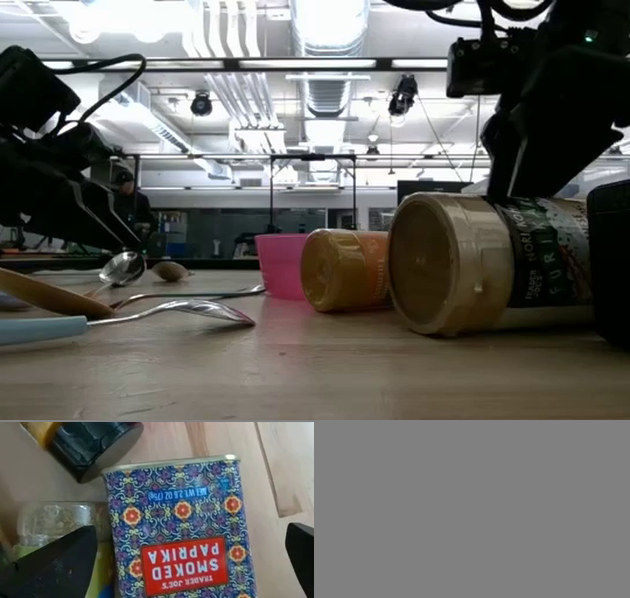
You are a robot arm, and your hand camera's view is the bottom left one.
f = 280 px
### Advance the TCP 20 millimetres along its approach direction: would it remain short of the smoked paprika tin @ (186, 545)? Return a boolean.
False

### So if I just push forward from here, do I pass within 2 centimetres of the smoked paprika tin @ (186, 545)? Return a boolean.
True

